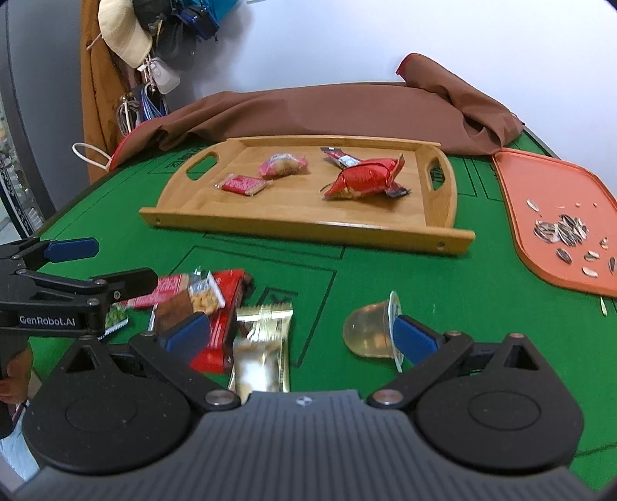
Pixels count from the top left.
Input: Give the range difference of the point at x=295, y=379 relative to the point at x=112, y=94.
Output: about -612 mm
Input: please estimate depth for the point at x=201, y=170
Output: about 470 mm
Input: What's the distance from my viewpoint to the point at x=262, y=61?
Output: about 928 mm
